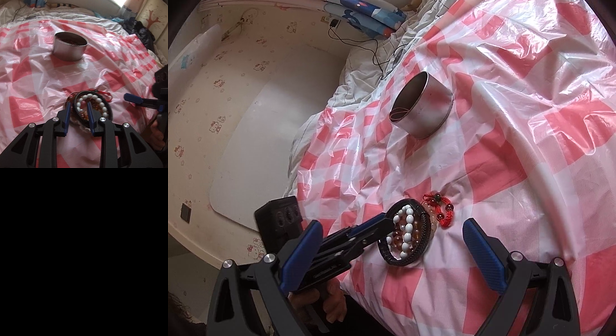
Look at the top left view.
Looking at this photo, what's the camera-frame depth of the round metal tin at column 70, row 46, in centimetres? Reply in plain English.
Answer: The camera is separated from the round metal tin at column 70, row 46 by 16.8 centimetres.
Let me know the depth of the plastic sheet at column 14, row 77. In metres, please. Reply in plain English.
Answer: The distance between the lens and the plastic sheet at column 14, row 77 is 0.127 metres.
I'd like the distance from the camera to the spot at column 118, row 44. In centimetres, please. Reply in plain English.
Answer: In camera coordinates, the spot at column 118, row 44 has a depth of 38.9 centimetres.
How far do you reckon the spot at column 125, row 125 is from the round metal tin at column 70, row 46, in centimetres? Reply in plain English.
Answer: The 3D distance between the spot at column 125, row 125 and the round metal tin at column 70, row 46 comes to 18.0 centimetres.
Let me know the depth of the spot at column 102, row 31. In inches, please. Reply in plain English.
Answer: The spot at column 102, row 31 is at a depth of 17.7 inches.
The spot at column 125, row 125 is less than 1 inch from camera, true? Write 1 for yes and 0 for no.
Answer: 0
